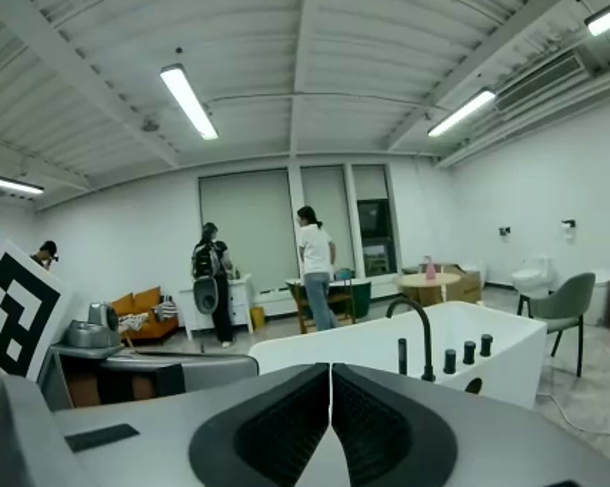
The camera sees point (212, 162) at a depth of 319 cm.
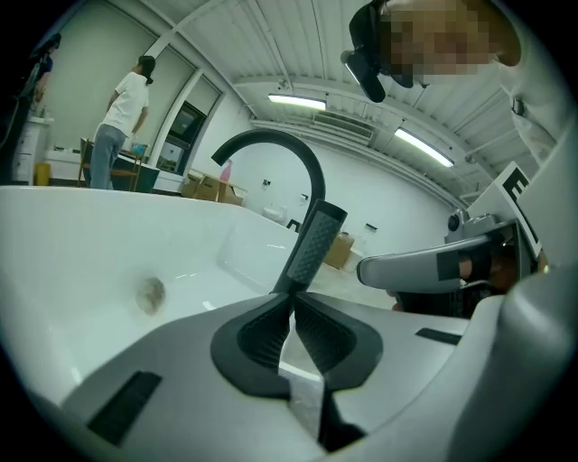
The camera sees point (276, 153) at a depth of 336 cm.
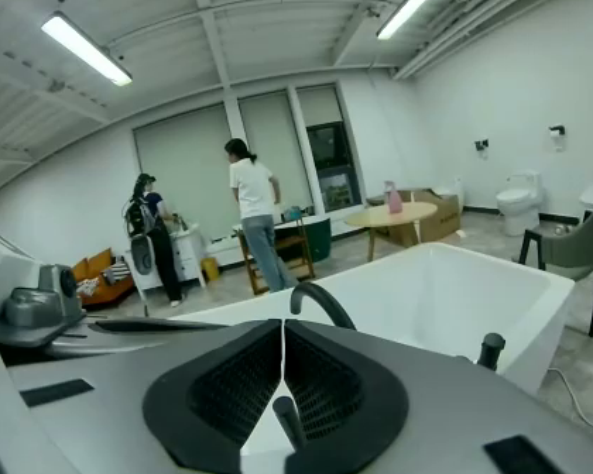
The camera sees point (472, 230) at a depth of 222 cm.
